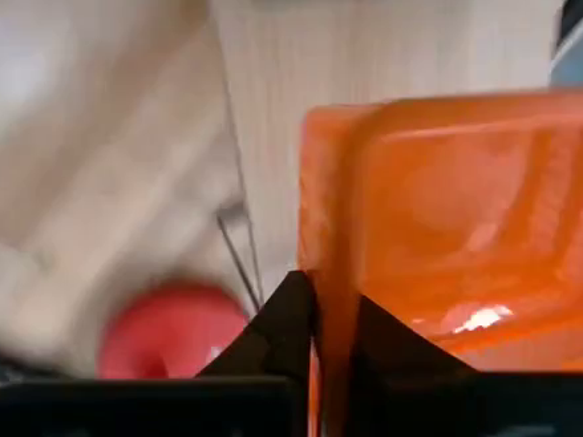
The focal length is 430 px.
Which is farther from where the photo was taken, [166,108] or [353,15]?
[166,108]

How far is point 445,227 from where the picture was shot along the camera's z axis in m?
0.163

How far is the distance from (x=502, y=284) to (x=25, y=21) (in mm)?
328

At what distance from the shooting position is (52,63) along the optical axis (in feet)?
0.968

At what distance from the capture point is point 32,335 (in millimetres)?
356

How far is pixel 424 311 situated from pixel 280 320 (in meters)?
0.116

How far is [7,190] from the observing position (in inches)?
12.23

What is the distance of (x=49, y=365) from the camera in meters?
0.371

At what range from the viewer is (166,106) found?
0.335m

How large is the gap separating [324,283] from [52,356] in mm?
374

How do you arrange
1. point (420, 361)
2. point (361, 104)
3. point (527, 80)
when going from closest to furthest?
point (420, 361)
point (361, 104)
point (527, 80)

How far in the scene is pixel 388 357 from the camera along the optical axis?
2.53 inches

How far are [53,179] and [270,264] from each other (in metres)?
0.194

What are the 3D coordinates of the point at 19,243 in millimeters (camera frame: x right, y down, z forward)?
(-213, 20, 327)

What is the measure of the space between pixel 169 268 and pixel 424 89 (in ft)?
0.852

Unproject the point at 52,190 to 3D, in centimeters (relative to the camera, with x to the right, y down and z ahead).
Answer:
(-18.5, -2.2, 32.3)

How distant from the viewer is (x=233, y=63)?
200 mm

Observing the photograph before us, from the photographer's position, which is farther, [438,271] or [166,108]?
[166,108]

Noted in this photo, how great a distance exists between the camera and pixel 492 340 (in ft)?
0.592

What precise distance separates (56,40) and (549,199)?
31.4 cm

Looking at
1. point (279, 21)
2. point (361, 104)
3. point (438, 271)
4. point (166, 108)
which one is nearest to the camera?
point (438, 271)

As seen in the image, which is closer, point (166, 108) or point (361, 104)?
point (361, 104)

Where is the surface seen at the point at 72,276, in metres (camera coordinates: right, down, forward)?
(-0.183, 0.049, 0.351)
